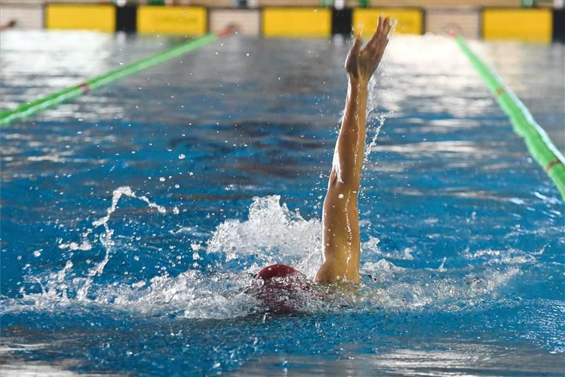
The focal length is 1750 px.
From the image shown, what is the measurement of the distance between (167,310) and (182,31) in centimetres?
2638

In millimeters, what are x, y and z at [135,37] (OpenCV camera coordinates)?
(-2335, -2389, 27703)

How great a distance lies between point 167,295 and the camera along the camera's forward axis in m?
5.21

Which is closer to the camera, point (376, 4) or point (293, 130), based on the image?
point (293, 130)

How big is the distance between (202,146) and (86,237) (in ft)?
10.5

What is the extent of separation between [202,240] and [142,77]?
9587mm

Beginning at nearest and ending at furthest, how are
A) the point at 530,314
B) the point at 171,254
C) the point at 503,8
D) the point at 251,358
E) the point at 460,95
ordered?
the point at 251,358
the point at 530,314
the point at 171,254
the point at 460,95
the point at 503,8

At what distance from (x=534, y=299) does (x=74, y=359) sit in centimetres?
170

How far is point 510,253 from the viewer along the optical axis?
253 inches

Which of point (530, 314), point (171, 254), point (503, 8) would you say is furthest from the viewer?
point (503, 8)

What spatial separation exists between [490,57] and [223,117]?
9905mm

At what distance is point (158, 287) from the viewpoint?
545 cm

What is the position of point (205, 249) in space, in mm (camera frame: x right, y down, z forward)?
(-286, 224, 6477)

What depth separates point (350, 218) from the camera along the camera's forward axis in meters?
5.25

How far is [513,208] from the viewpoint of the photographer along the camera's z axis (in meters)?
7.69

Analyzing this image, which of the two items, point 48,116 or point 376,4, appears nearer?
point 48,116

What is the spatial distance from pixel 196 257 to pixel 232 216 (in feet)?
3.29

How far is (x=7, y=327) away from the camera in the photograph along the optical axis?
15.3ft

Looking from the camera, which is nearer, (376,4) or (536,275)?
(536,275)

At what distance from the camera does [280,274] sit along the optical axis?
181 inches

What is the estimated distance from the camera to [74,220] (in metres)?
7.06

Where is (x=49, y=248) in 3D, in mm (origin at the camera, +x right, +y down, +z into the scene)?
(-850, 219, 6367)

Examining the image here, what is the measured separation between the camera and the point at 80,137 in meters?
10.3
